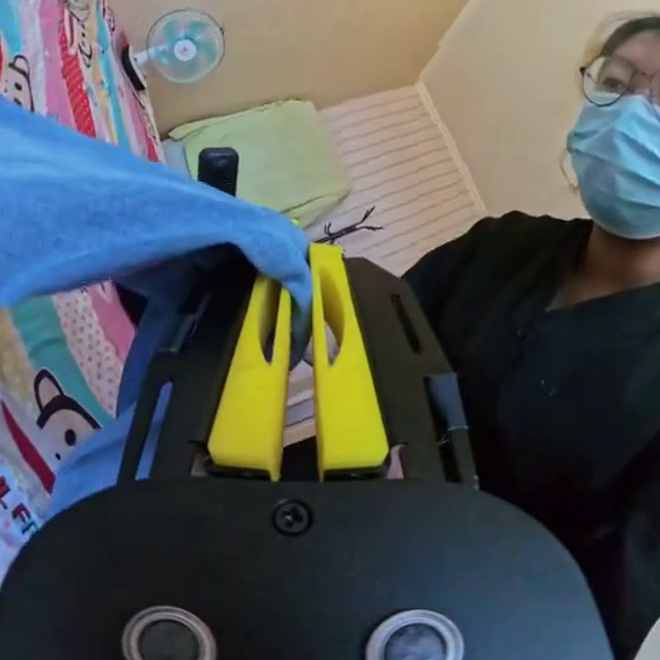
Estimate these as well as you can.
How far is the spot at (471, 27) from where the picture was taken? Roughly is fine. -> 1.8 m.
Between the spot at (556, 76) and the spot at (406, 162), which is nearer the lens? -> The spot at (556, 76).
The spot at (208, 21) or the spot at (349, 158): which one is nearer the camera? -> The spot at (208, 21).
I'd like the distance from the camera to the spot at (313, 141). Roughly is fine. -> 2.4 m.
